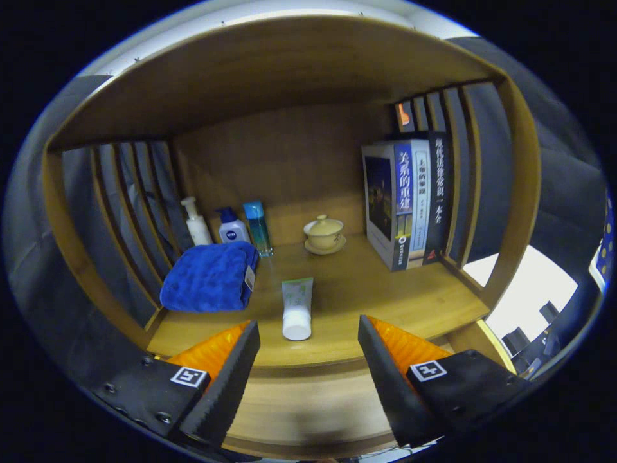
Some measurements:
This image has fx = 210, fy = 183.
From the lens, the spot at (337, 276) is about 0.370 m away.
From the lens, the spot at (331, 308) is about 0.294 m away.
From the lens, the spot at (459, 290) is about 0.266 m away.
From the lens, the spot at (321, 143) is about 0.432 m away.
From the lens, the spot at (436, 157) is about 0.266 m away.
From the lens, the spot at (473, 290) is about 0.249 m away.
